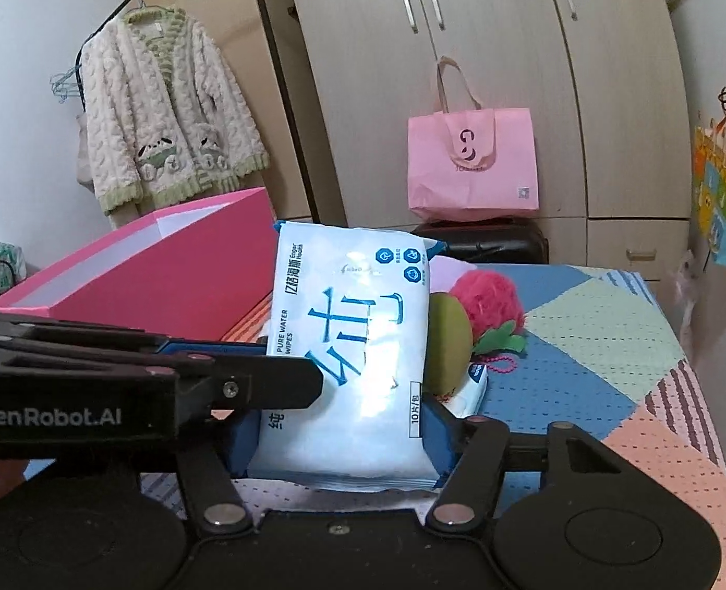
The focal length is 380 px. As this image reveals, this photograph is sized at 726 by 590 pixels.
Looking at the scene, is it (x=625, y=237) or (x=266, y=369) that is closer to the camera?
(x=266, y=369)

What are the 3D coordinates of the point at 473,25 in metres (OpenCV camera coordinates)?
(0.292, -0.689, 0.792)

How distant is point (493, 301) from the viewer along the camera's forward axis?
8.93 inches

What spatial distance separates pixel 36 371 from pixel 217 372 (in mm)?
53

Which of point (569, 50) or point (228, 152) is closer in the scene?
point (569, 50)

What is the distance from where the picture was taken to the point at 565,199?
922 mm

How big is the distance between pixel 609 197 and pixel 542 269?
0.75 m

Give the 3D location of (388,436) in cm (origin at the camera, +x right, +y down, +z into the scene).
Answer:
(1.0, 5.0, 13.2)

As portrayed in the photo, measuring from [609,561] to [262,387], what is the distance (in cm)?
10.5

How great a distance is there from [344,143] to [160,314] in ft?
2.97

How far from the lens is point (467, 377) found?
0.20 metres

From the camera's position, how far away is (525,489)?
15.1cm

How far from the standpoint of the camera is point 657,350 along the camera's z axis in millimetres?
214

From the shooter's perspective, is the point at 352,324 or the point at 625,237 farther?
the point at 625,237

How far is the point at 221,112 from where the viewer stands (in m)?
1.07

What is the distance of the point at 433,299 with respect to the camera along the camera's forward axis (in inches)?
8.08

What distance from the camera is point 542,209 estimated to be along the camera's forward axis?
0.96 meters
